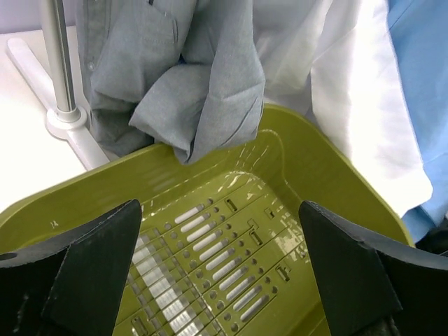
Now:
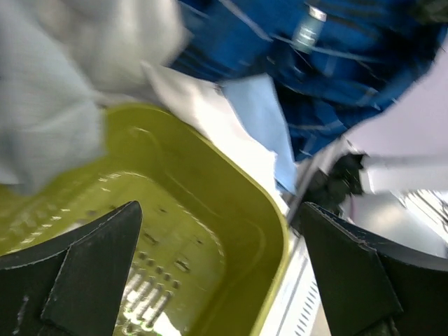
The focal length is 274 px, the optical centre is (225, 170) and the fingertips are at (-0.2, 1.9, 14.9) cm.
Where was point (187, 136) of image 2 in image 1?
[317, 144]
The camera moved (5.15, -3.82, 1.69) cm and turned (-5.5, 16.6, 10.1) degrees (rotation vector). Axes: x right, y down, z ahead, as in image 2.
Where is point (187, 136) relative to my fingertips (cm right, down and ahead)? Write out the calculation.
Match in image 1: (317, 144)
Lens distortion: small
With the camera's turn undone = (317, 144) rotated by (5.5, -16.6, -10.1) degrees = (227, 111)
Parallax in x = 227 - 187 = 40 px
Pixels from centre = 227 - 225 = 2 px
Depth = (focal length * move right - pixels from centre * move ahead) / parallax = (274 * 5.15 - 2 * 1.69) / 40 = (1411.1 - 3.38) / 40 = 1407.72 / 40 = 35.2 cm
Right of the camera = (x - centre x) * depth / focal length = (187 - 225) * 35.2 / 274 = -4.9 cm
Down from the camera = (y - centre y) * depth / focal length = (136 - 170) * 35.2 / 274 = -4.4 cm
From the fingertips = (right, down, depth) - fingertips = (-4.9, -4.4, 35.2) - (-0.2, 1.9, 14.9) = (-4.7, -6.3, 20.3) cm
Between the fingers? no
